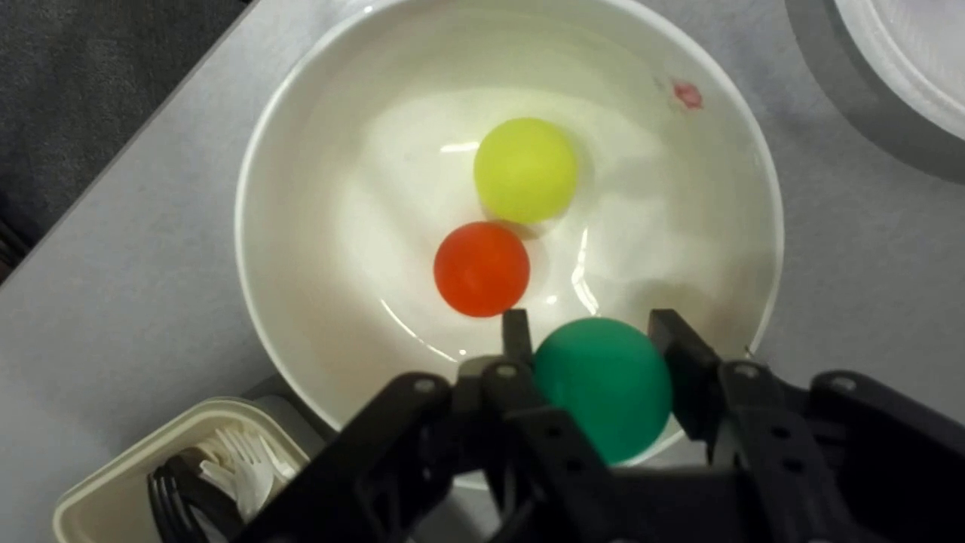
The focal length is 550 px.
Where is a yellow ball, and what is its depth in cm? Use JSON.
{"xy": [525, 170], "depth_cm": 20.7}
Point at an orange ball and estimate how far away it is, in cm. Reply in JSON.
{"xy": [480, 269], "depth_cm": 22.4}
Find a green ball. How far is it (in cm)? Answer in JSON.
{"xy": [602, 400], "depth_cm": 14.8}
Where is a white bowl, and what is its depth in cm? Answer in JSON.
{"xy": [317, 188], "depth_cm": 20.9}
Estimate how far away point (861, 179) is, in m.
0.231
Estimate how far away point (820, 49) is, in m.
0.215
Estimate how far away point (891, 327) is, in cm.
25.4
